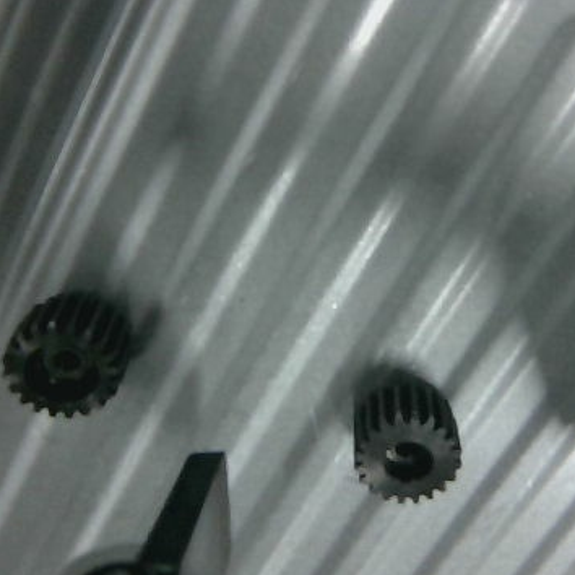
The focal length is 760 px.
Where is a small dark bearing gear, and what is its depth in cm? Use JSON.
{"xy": [65, 354], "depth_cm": 14.6}
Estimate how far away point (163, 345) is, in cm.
15.4
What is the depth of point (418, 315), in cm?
15.3
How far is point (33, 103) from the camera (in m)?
0.137
